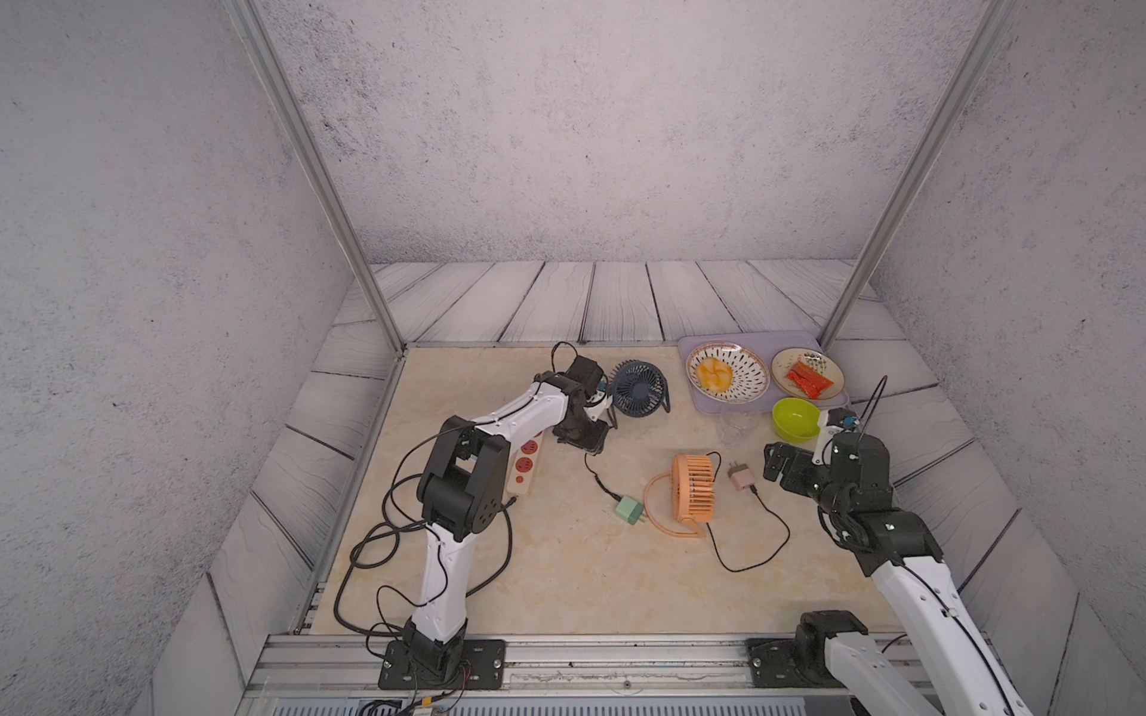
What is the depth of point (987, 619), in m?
0.773
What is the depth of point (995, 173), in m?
0.745
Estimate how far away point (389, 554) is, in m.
0.870
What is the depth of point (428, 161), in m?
0.906
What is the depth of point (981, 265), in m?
0.774
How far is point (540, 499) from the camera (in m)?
0.947
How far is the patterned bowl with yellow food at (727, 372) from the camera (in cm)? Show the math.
Edges: (685, 372), (769, 372)
Physical size ~ 21.0 cm
Size in pixels = 769 - 685 = 84 px
Focal length ~ 450 px
Depth = focal length * physical size / size in pixels = 450 * 21.0 / 84 = 112.5 cm
